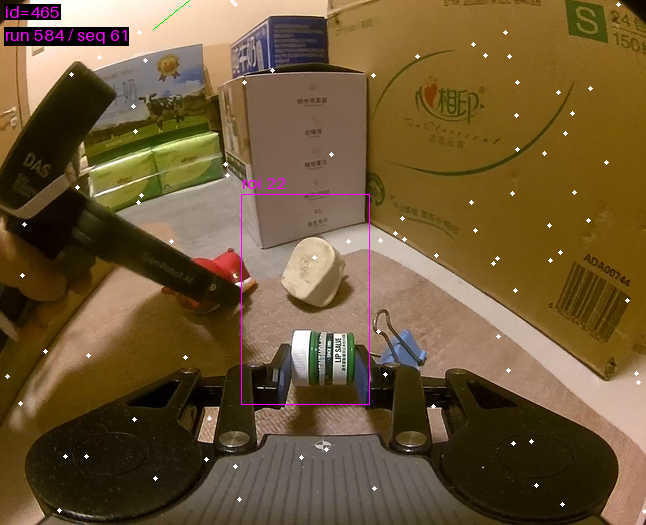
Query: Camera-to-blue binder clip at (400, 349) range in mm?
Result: 183 mm
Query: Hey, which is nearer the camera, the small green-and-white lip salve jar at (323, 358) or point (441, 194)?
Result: The small green-and-white lip salve jar at (323, 358)
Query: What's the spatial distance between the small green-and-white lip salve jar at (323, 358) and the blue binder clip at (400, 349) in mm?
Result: 72 mm
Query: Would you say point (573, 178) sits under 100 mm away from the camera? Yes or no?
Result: No
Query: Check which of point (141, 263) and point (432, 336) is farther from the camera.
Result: Point (432, 336)
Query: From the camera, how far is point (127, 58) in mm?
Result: 1034 mm
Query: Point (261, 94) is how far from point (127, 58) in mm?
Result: 1635 mm
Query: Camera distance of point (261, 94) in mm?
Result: 229 mm
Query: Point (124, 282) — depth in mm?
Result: 274 mm
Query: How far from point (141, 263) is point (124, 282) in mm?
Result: 181 mm
